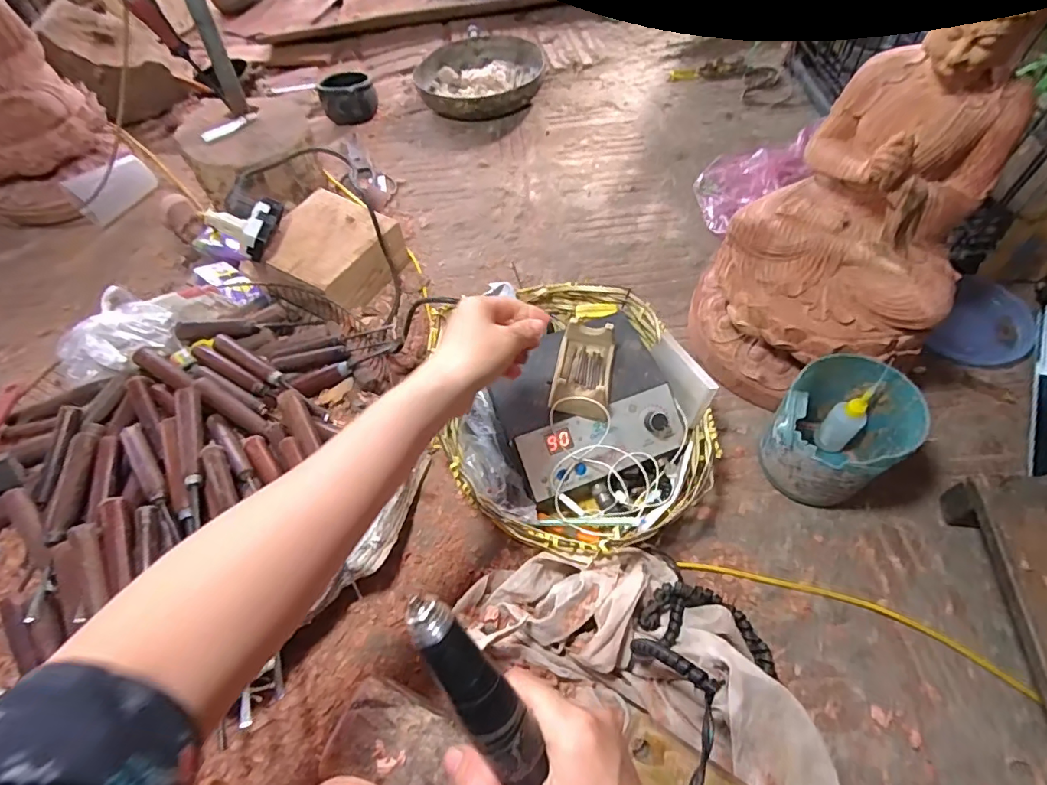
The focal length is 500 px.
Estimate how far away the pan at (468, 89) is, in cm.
98.7
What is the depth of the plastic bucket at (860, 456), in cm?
49.9
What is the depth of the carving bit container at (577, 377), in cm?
51.6
